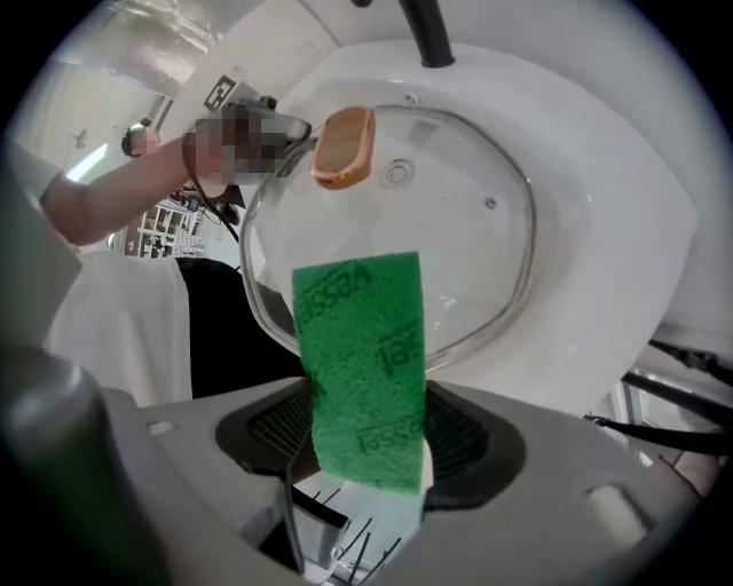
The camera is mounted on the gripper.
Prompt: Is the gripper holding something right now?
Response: Yes, it has a green sponge between its jaws.

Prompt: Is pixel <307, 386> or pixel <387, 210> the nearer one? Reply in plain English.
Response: The nearer one is pixel <307, 386>.

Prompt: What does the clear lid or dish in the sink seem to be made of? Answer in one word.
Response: Glass

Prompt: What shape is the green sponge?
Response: A flat rectangle

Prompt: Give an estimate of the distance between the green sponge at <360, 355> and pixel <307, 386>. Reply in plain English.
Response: Looks like 3.2 centimeters.

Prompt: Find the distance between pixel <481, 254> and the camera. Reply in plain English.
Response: I'd estimate 19.9 centimeters.

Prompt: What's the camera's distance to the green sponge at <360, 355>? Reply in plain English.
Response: Roughly 7.7 centimeters from the viewpoint.

